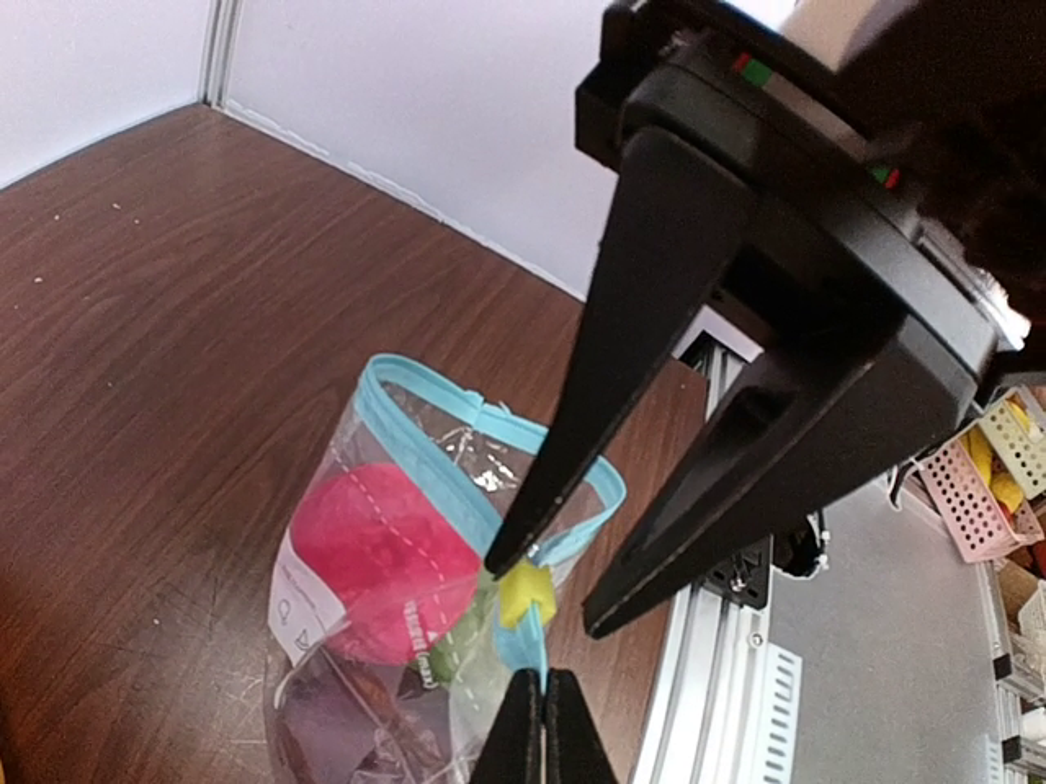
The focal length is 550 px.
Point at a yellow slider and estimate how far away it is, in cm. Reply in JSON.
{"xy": [523, 598], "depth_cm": 9.9}
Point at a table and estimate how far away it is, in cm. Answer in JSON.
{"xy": [147, 327], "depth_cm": 32.2}
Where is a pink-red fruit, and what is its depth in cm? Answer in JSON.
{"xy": [368, 556], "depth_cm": 15.6}
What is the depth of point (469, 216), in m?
0.595
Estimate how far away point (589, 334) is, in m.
0.080
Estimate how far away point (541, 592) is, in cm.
10.1
